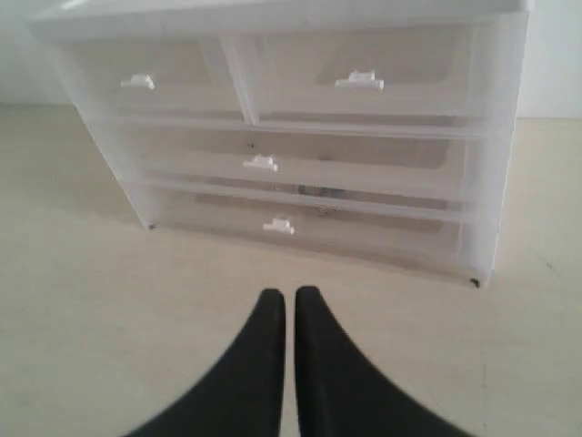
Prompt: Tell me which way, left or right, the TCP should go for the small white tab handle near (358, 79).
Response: Right

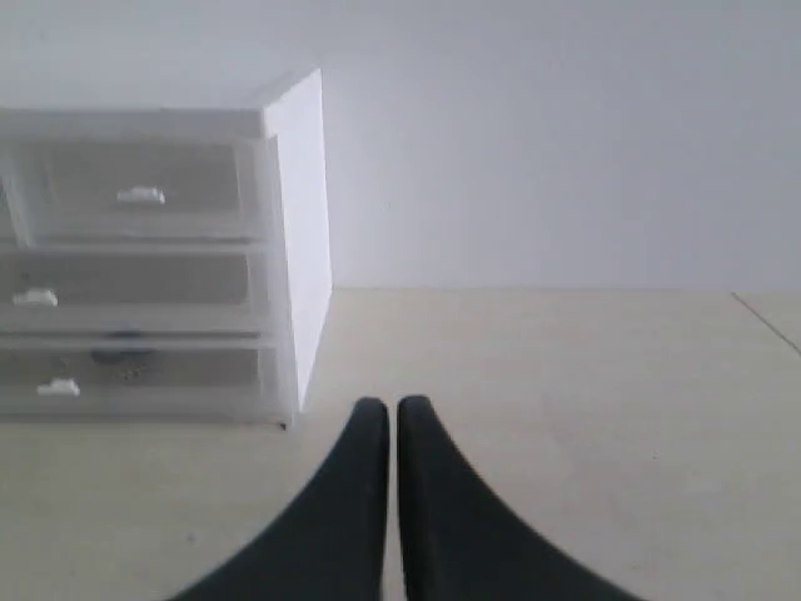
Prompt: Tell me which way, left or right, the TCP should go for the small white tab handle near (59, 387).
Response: Left

